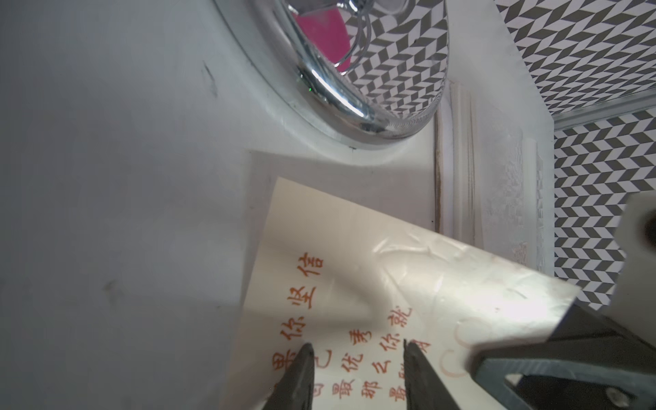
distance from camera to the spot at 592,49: 42.4 cm
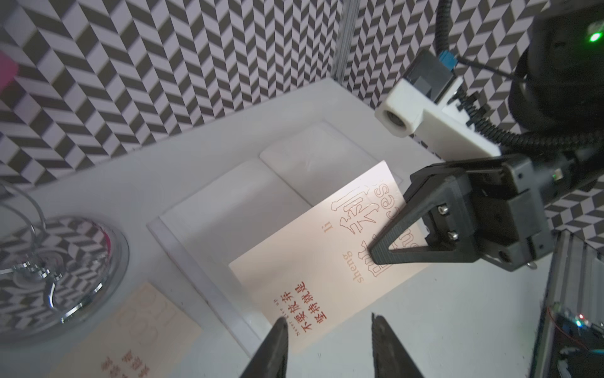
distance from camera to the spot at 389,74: 62.0 cm
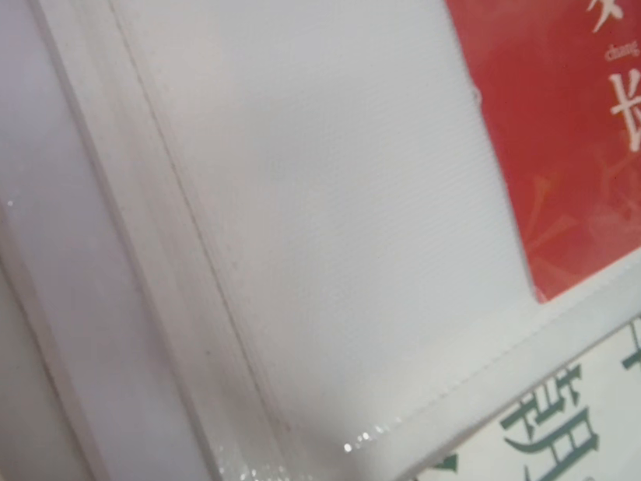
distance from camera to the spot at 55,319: 9.3 cm
